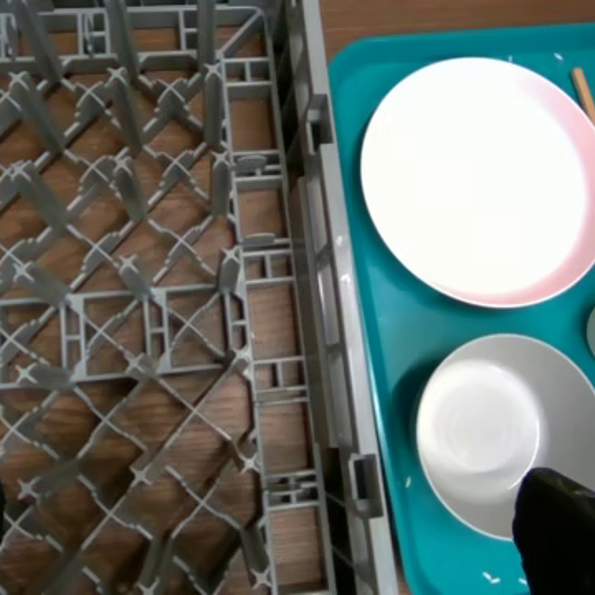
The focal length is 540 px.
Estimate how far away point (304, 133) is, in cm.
30.6
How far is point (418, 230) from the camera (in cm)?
37.9
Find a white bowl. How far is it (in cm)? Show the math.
Location: (511, 412)
Endpoints: (426, 475), (591, 383)
Size in the image = √((591 − 426)² + (475 − 383)²) = 189 px
Real size ≈ 11.8 cm
Distance = focal length × real size / size in the image = 540 × 11.8 / 189 = 33.7 cm
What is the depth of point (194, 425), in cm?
33.6
